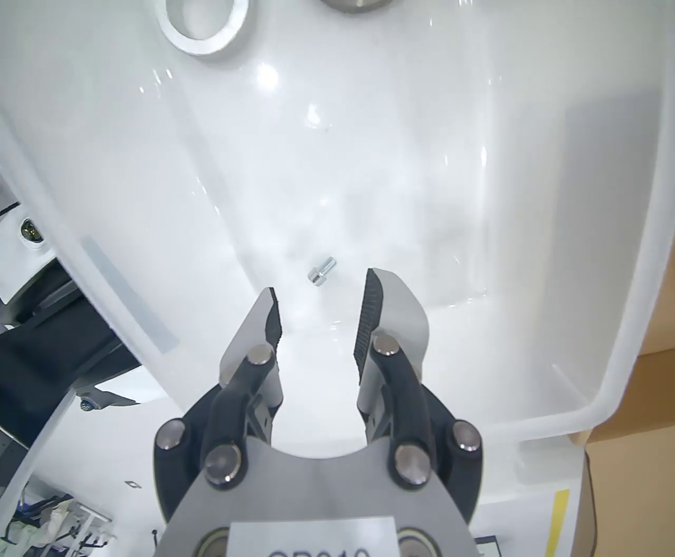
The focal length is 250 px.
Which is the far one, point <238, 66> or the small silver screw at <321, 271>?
The small silver screw at <321, 271>.
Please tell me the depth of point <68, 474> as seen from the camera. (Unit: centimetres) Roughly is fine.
162 centimetres.
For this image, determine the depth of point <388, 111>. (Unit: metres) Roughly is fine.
0.14 metres.
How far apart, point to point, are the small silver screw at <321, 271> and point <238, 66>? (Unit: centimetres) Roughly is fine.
14 centimetres.
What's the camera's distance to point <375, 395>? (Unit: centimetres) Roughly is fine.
8 centimetres.
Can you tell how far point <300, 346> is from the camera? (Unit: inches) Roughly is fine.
9 inches.
